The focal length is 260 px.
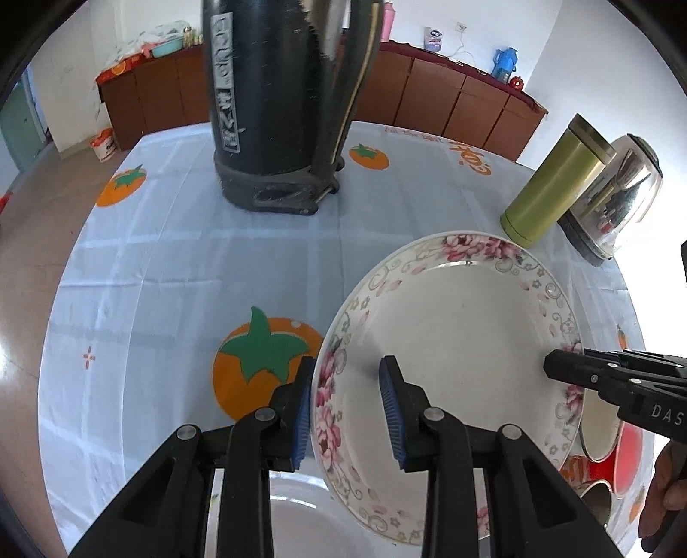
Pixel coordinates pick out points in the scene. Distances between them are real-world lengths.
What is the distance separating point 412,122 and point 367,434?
208.4cm

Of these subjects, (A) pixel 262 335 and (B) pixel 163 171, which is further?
(B) pixel 163 171

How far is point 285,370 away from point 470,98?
2142mm

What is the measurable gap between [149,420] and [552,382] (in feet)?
0.946

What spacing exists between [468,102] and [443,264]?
207.5 cm

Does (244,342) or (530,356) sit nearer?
(530,356)

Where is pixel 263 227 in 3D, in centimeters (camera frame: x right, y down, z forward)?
(-7.7, -6.4, 23.3)

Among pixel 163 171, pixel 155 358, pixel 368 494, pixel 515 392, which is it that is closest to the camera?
pixel 368 494

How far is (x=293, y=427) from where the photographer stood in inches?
2.98

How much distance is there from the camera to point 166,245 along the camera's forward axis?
0.688 ft

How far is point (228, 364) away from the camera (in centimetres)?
17.4

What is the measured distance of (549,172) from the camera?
20.1 centimetres

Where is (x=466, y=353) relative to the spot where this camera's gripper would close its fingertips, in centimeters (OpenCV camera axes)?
(6.9, -0.2, 0.7)

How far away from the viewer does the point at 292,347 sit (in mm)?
188

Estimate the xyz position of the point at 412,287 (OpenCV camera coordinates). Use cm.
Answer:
(3.5, -0.4, 13.6)

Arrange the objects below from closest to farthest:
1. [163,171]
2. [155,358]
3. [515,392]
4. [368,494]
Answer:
[368,494] → [515,392] → [155,358] → [163,171]

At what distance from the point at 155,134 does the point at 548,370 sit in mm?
580

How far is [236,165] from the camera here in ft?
0.633

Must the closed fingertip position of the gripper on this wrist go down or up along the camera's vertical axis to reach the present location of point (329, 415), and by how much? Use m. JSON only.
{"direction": "down", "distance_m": 0.020}

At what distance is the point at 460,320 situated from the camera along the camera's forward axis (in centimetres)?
14.1

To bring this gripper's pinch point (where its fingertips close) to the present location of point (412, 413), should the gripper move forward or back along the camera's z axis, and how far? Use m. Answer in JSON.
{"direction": "back", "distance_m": 0.050}

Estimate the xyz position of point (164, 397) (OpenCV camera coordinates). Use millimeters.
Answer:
(-136, 76, 153)

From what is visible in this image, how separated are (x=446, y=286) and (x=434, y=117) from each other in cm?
203.7

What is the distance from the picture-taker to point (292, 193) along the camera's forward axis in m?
0.222

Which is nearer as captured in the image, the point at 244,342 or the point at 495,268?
the point at 495,268

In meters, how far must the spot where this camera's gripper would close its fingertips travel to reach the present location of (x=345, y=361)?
0.013

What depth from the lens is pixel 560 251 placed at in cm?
30.2
